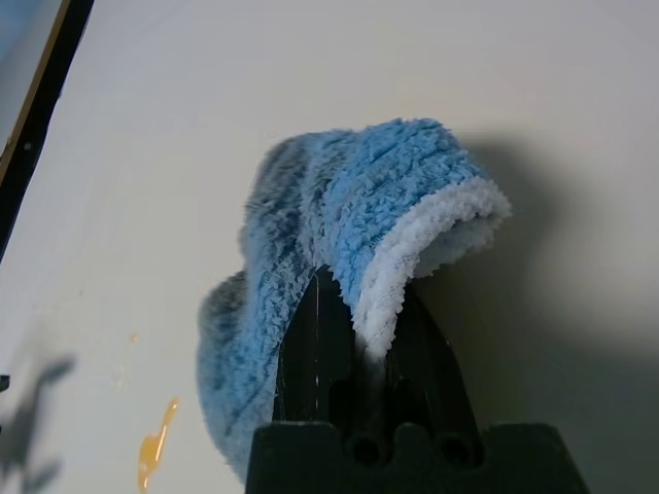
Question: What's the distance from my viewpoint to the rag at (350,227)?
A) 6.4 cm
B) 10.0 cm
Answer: B

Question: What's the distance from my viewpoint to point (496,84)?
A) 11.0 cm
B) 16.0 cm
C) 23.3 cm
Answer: B

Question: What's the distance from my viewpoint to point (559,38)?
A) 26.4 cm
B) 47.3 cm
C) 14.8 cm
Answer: C

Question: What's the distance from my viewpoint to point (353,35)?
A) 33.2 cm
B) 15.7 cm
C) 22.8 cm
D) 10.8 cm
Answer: C

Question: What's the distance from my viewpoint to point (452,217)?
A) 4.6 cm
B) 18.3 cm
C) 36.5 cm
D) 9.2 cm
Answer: D

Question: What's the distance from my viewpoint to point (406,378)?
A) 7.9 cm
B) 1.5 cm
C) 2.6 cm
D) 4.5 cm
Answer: A

